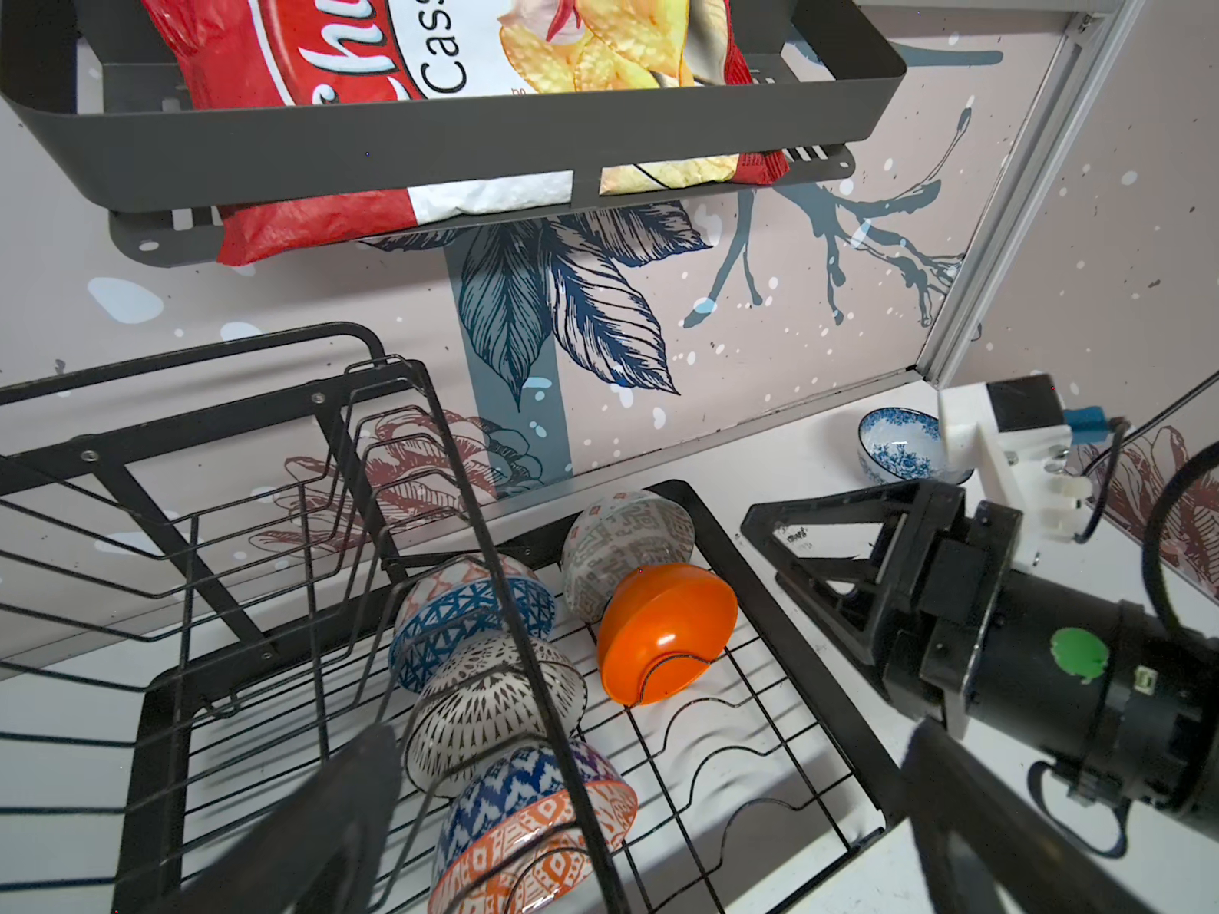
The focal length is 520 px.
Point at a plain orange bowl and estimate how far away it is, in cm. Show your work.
Pixel: (672, 608)
Edge pixels: (627, 705), (696, 566)
Span in the image = √((696 - 627)² + (705 - 566)²) = 155 px
True span ≈ 11.7 cm
Depth = focal length × true span / span in the image = 520 × 11.7 / 155 = 39.3 cm
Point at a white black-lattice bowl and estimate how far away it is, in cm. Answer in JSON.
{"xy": [473, 711], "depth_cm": 30.7}
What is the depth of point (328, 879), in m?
0.079
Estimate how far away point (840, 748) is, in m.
0.380
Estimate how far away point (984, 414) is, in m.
0.233
